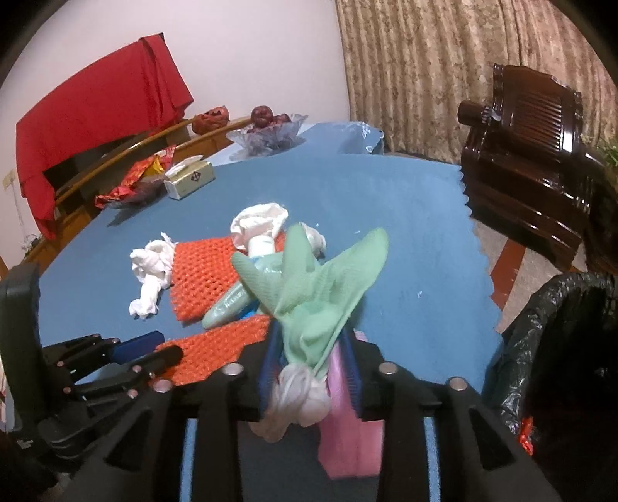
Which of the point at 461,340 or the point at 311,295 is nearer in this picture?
the point at 311,295

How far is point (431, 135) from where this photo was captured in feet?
5.56

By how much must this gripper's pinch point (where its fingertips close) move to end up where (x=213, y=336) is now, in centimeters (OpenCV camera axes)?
(-7.2, 1.8, 3.2)

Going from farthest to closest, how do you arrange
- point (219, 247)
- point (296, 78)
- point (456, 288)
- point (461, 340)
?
point (296, 78), point (219, 247), point (456, 288), point (461, 340)

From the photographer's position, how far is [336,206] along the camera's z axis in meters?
0.33

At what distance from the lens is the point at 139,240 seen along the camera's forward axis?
15.72 inches

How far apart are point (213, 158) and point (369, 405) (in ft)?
3.11

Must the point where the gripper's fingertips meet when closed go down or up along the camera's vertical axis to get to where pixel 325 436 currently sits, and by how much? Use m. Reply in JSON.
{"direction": "down", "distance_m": 0.046}

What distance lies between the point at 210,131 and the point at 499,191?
5.375 feet

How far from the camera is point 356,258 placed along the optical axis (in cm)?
13.4

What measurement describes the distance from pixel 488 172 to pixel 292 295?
123.6cm

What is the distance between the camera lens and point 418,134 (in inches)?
69.96

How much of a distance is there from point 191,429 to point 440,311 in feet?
0.74

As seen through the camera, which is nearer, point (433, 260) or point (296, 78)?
point (433, 260)

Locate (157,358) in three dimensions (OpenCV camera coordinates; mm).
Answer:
(-113, 71, 140)

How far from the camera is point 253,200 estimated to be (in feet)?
1.31

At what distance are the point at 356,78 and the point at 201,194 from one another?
2.34 metres

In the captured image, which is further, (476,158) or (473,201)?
(473,201)

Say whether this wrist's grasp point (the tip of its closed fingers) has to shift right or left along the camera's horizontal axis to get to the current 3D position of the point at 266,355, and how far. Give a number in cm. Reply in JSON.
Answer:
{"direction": "left", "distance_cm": 1.8}

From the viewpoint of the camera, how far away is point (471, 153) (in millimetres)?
883

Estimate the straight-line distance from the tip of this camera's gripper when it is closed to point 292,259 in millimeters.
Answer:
50

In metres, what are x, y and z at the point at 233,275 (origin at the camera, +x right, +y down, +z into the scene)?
(-0.077, 0.012, 0.235)

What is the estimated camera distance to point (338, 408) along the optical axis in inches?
3.68

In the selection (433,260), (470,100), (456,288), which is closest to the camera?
(456,288)

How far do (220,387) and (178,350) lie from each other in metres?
0.12

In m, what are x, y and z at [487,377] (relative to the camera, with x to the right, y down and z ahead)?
(0.131, 0.084, 0.122)

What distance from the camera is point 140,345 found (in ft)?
0.53
